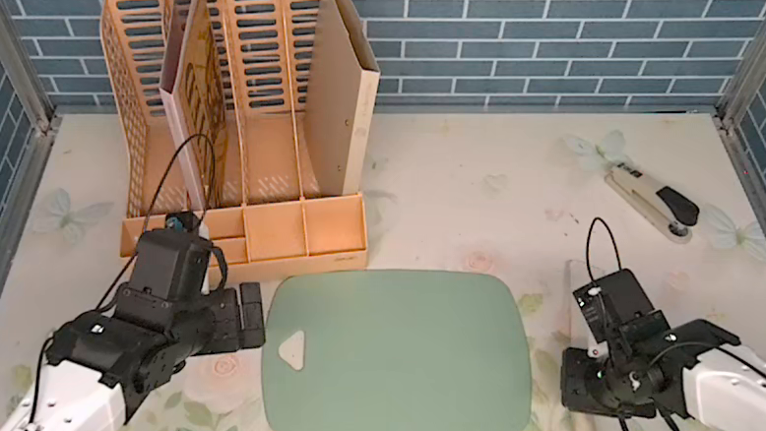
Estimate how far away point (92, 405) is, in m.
0.52
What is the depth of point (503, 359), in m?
0.95
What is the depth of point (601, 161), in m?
1.17
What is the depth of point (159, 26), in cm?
95.9
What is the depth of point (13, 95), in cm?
120.0
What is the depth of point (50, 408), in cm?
51.2
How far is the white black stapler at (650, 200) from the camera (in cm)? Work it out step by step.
Opposite edges: (608, 170), (693, 229)
True size ≈ 14.9 cm
Size in pixels = sqrt((693 - 608)^2 + (229 - 170)^2) = 103 px
Focal length ≈ 720 px
Distance = focal length * true size / size in pixels = 720 * 14.9 / 103 = 104.2 cm
